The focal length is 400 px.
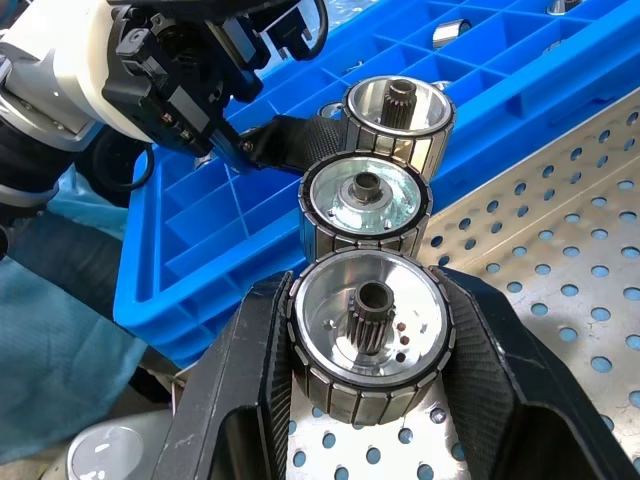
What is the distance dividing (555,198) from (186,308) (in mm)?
180

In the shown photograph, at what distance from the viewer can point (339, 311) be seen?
84mm

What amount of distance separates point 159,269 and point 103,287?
48.3 cm

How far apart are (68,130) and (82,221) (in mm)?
453

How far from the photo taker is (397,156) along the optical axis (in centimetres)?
12.2

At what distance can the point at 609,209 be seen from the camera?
17.4 centimetres

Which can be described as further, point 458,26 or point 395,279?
point 458,26

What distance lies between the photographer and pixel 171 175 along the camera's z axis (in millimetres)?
351

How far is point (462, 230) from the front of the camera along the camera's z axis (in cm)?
17.7

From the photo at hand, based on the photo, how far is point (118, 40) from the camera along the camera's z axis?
0.456ft

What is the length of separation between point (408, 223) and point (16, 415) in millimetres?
639

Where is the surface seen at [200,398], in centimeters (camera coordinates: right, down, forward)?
(-1.8, 2.4, 6.2)

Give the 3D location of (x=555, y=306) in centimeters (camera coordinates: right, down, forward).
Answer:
(9.6, 2.5, 15.7)

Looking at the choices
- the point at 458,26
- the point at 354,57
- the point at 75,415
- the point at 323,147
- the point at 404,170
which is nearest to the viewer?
the point at 404,170

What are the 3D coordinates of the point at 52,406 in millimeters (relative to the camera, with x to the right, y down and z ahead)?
(-365, 224, 542)

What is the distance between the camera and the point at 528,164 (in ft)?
0.55

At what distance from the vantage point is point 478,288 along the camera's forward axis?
8.6 centimetres

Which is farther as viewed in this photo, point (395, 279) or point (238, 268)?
point (238, 268)

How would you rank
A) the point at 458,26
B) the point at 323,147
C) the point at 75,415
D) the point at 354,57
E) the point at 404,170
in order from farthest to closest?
the point at 75,415 → the point at 354,57 → the point at 458,26 → the point at 323,147 → the point at 404,170

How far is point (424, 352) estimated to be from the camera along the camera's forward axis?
0.258 feet

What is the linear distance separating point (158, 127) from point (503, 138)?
150 mm

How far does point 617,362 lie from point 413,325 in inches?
4.04

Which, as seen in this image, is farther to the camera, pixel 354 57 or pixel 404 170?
pixel 354 57
